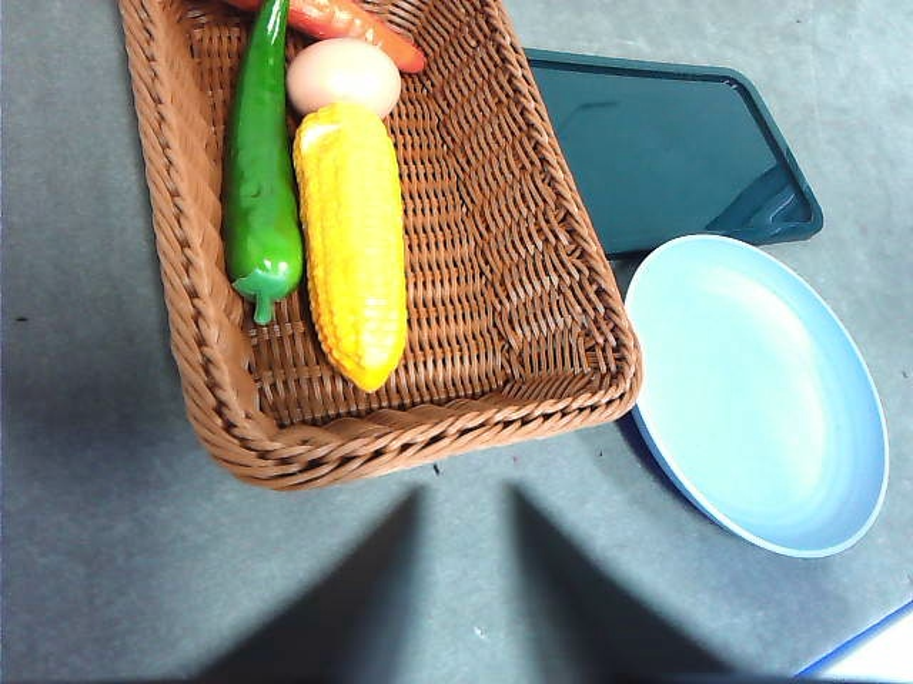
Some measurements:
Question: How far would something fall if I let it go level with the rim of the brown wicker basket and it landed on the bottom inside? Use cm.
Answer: 6

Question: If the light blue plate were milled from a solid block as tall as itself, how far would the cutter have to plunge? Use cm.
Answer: 3

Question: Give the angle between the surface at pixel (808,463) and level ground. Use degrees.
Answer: 5

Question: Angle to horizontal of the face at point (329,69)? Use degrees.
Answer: 22

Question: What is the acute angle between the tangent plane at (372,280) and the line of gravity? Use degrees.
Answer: 81

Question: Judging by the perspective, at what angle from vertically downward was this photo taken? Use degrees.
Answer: 34

